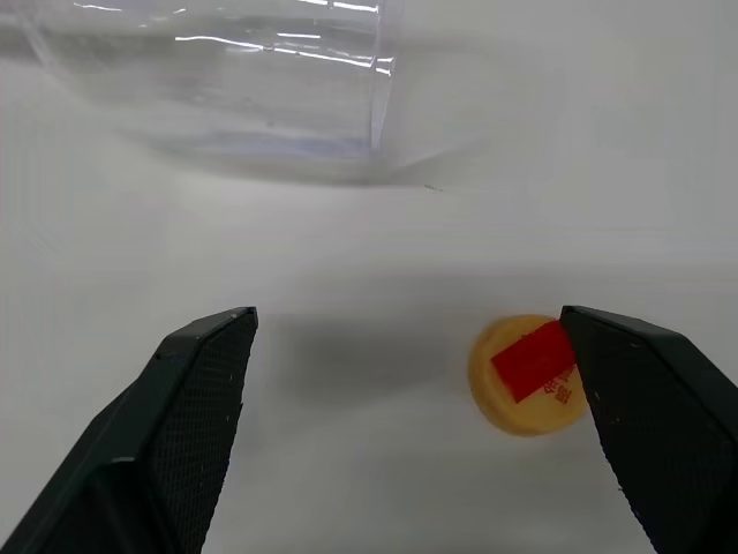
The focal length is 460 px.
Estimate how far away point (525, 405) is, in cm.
10.8
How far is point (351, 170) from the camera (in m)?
0.145
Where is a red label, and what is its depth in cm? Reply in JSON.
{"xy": [542, 357], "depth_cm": 11.0}
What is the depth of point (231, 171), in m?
0.140
